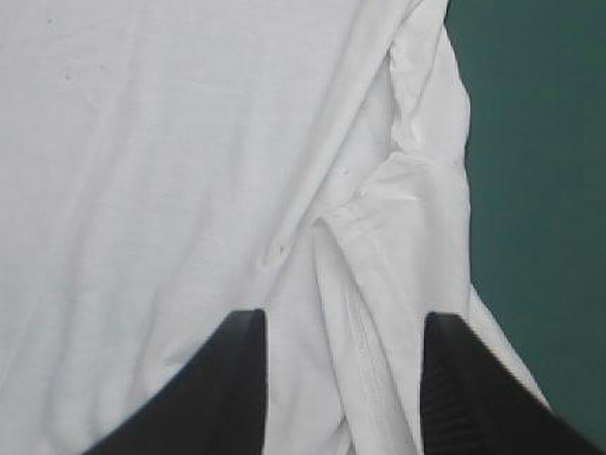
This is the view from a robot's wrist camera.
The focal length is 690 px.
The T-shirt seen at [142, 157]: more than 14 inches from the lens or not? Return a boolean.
true

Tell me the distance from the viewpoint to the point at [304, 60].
~18.3 inches

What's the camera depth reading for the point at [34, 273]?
~17.8 inches

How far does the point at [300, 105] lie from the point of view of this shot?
~17.9 inches

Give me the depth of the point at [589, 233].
~15.7 inches

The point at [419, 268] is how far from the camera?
~16.0 inches

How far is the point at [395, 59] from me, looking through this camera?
~17.8 inches

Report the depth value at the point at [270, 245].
~16.8 inches

